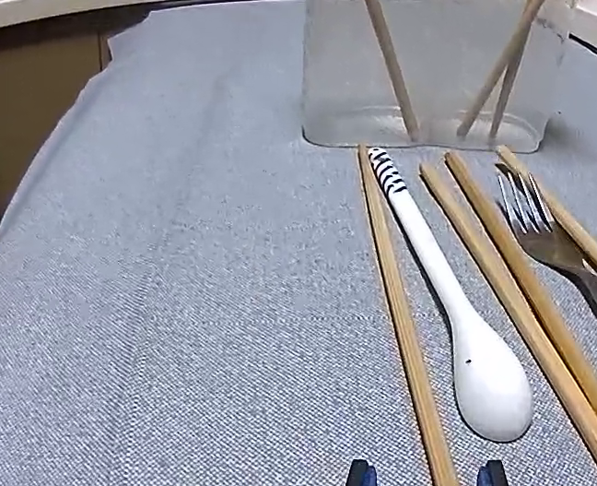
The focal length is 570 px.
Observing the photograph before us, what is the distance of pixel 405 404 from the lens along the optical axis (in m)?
0.156

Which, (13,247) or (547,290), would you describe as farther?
(13,247)

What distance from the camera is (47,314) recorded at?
0.637 feet

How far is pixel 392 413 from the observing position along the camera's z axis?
0.153 metres

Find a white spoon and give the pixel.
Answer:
(474, 342)

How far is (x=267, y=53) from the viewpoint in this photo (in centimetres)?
47.6

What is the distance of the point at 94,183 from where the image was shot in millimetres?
280

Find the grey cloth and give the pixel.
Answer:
[150,287]

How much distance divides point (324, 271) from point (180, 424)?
0.275 feet

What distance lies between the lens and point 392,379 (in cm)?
16.5

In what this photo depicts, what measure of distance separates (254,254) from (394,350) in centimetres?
7.3

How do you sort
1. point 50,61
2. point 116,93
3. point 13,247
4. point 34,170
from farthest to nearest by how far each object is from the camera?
point 50,61 > point 116,93 > point 34,170 > point 13,247

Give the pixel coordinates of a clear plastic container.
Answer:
(442,40)

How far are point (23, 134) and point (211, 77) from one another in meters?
0.509

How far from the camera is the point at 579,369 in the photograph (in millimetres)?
160

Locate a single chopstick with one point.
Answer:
(410, 362)

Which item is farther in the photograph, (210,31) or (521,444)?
(210,31)

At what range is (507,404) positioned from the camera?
144 mm

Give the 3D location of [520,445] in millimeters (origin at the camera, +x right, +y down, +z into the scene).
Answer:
(61, 56, 141)

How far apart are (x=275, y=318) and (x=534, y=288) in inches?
3.75

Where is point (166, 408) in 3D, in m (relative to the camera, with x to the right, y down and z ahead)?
(-0.040, 0.046, 0.157)
